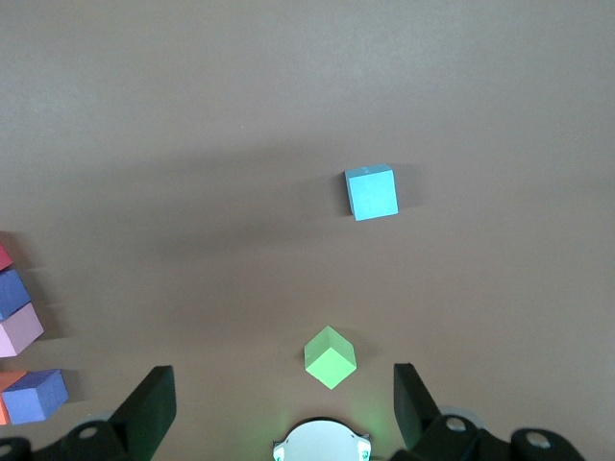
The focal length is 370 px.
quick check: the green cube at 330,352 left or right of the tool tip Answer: Hmm, right.
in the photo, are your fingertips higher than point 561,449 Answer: Yes.
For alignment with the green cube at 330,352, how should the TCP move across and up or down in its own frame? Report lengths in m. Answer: The sideways and vertical offset from the gripper's axis to the green cube at 330,352 is 0.046 m right and 0.177 m down.
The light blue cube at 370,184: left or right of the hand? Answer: Right for the light blue cube at 370,184.
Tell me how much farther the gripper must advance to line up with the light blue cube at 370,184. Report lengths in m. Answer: Around 0.336 m forward.
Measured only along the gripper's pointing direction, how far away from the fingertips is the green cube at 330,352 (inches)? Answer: 15.7 in along the approach axis.
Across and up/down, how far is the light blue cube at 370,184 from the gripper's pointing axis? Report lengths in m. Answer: Move the gripper 0.094 m right and 0.083 m up.
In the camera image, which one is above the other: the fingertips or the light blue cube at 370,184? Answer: The light blue cube at 370,184 appears above the fingertips in the camera image.
